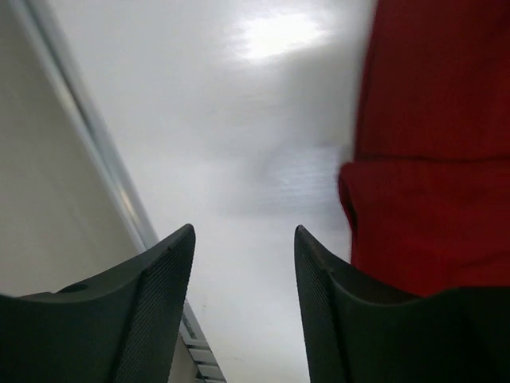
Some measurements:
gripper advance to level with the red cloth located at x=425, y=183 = 34 millimeters.
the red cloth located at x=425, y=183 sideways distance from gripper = 102 millimeters right.
